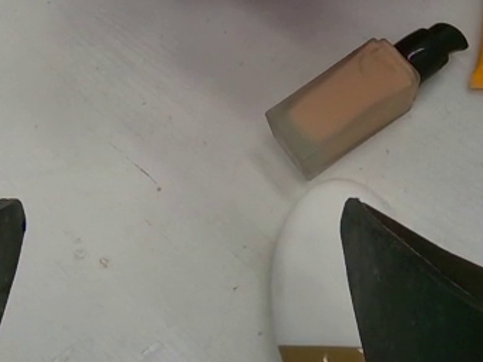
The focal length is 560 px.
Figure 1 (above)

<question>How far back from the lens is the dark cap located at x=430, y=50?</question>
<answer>26.3cm</answer>
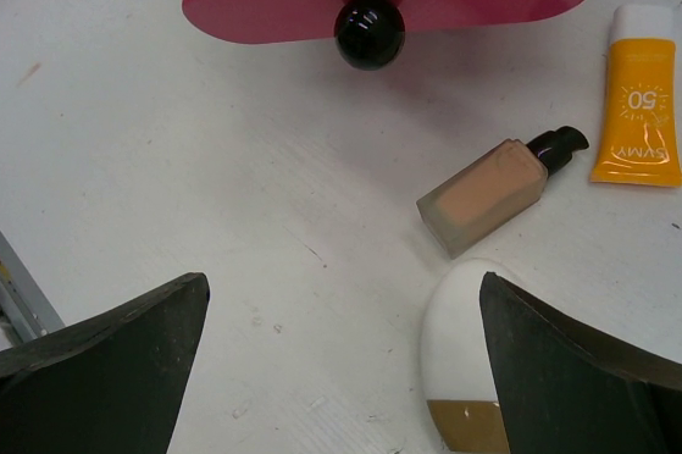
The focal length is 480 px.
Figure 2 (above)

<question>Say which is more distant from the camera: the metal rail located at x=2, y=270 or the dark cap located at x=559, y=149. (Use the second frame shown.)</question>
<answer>the metal rail</answer>
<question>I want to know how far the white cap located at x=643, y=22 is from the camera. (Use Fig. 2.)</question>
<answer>28.5cm</answer>
